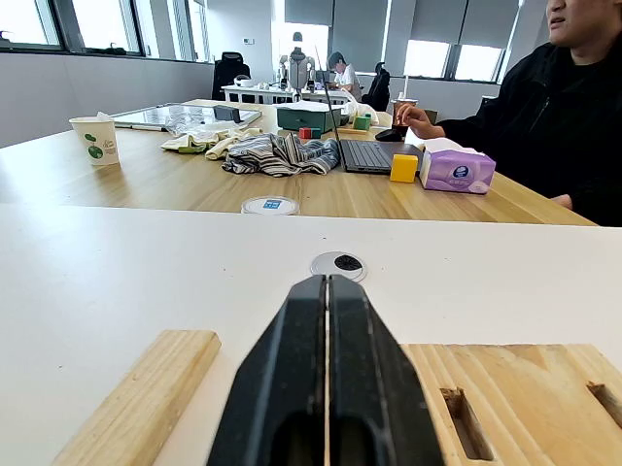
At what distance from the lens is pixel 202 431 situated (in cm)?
15.9

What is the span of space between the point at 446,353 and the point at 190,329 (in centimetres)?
17.9

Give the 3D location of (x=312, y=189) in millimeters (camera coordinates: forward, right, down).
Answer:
(524, -14, -117)

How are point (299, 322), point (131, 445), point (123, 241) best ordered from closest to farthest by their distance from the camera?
1. point (299, 322)
2. point (131, 445)
3. point (123, 241)

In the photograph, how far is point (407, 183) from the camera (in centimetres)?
59.1

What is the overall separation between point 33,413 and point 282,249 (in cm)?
22.0

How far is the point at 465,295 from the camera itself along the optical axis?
275 millimetres

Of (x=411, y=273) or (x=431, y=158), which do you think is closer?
(x=411, y=273)

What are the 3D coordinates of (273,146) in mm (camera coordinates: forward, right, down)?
(612, -97, -227)

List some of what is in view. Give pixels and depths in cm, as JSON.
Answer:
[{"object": "board", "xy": [504, 398], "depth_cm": 16.0}]

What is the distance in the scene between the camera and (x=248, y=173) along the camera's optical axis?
57.9 centimetres

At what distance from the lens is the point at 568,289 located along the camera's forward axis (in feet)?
0.96

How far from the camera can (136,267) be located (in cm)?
27.9

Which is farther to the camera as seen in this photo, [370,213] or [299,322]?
[370,213]

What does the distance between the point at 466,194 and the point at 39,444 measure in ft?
2.04

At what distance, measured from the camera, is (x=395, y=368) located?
6.1cm

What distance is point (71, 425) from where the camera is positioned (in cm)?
15.7

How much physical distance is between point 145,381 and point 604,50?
1.14m
